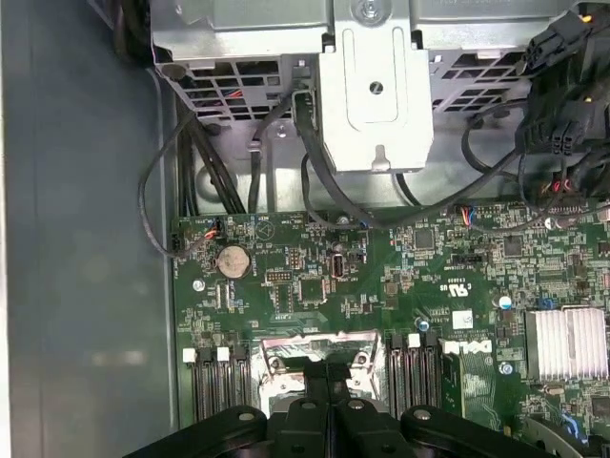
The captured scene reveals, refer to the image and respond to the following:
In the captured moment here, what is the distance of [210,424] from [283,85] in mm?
165

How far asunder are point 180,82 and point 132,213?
0.07 meters

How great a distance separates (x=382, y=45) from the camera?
166 millimetres

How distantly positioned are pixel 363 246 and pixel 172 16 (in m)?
0.16

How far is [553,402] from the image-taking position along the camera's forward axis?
0.24 metres

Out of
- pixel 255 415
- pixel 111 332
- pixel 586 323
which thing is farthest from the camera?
pixel 586 323

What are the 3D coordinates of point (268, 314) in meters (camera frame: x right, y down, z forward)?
(-0.024, 0.052, 0.245)

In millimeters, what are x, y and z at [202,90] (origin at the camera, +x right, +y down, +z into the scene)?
(-55, -77, 202)

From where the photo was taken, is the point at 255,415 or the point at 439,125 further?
the point at 439,125

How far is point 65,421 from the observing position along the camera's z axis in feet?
0.43

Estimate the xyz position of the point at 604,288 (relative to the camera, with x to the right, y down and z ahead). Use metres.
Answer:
(0.199, 0.036, 0.247)

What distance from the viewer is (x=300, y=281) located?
0.805 ft

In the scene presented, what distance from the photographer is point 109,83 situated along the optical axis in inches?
6.89

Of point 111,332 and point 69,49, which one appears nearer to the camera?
point 69,49

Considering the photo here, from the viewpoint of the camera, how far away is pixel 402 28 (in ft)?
0.55

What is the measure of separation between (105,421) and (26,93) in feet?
0.43

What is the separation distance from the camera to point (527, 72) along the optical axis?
19.7 centimetres

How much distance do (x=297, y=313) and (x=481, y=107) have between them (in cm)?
18.2

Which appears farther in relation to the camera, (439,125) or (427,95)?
(439,125)

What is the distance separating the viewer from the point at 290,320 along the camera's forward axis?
24.5 centimetres

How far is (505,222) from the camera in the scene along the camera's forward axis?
0.814ft

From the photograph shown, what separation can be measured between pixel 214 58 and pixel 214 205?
0.369 feet

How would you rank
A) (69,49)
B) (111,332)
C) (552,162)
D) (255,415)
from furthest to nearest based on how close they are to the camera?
(552,162), (111,332), (69,49), (255,415)
